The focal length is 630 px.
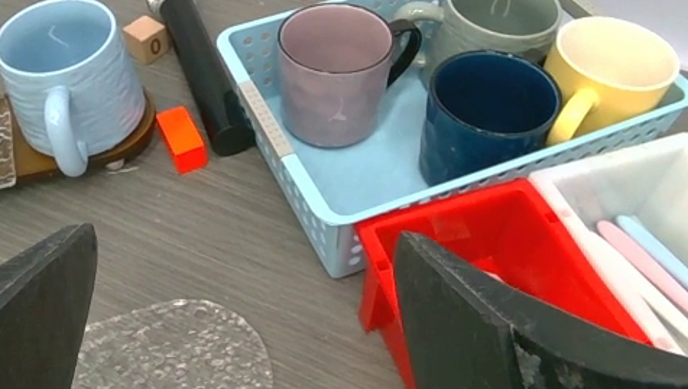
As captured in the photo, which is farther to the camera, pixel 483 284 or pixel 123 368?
pixel 123 368

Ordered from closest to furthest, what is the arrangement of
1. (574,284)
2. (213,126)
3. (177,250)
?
1. (574,284)
2. (177,250)
3. (213,126)

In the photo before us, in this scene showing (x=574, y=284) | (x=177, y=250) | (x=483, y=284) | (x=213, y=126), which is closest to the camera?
(x=483, y=284)

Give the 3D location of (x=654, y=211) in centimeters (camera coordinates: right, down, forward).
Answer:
(21.7, 1.2, 47.9)

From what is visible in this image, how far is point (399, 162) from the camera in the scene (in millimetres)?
521

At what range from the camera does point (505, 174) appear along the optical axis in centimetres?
41.8

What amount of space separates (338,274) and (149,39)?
0.961 feet

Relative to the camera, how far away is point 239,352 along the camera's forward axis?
1.346 ft

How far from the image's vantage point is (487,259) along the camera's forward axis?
0.463m

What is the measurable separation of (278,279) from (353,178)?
4.32 inches

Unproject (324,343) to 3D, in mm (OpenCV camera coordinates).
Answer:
(-15, 99, 421)

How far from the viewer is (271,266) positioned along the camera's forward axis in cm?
45.3

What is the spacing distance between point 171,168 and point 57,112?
12.3 cm

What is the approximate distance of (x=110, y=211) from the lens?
1.544 feet

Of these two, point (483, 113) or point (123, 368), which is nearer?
point (123, 368)

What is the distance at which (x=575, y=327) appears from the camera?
0.093 metres

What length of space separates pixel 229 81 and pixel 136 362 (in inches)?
9.81

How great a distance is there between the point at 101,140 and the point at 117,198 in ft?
0.163

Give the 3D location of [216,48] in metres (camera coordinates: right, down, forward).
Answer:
(-0.126, -0.143, 0.597)

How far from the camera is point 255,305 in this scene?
0.433 meters

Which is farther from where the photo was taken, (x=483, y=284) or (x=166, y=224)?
(x=166, y=224)

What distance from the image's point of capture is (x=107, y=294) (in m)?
0.427

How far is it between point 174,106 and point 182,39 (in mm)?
63
